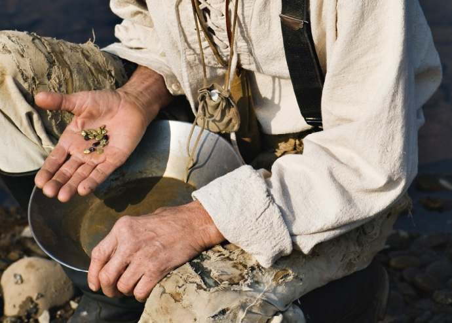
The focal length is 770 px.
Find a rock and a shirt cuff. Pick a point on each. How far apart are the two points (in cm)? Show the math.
Rock: pixel (404, 262), depth ≈ 140.6 cm
Shirt cuff: pixel (246, 214), depth ≈ 90.5 cm
Offset in the image plane ≈ 32.8 cm
Depth offset = 140.6 - 90.5 = 50.1 cm
Total distance = sqrt(offset in the image plane^2 + depth offset^2) = sqrt(32.8^2 + 50.1^2) = 59.9 cm
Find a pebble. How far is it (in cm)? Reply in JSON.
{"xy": [432, 240], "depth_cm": 147.3}
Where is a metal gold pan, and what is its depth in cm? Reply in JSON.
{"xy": [128, 191], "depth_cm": 114.3}
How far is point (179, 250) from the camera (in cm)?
92.9
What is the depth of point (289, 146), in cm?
113.0
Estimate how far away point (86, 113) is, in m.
1.109
